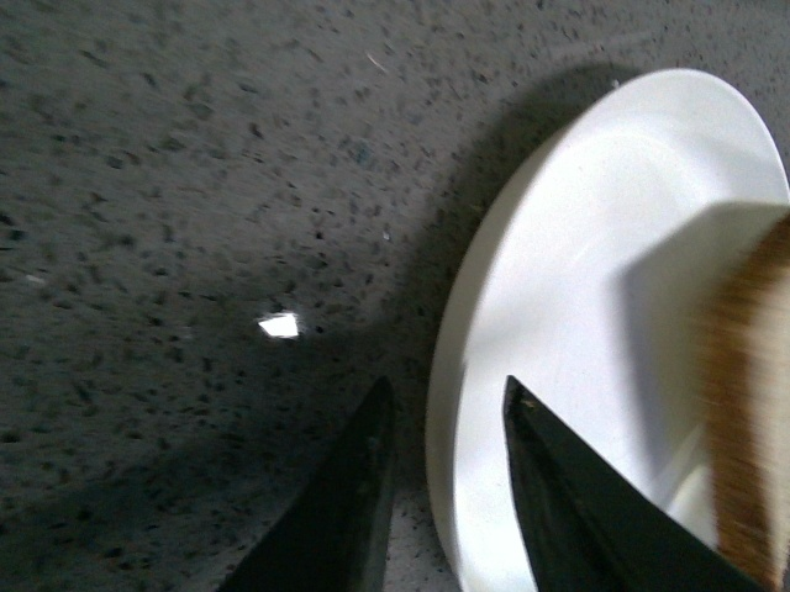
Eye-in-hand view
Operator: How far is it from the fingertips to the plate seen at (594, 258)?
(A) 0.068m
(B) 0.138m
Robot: (A)
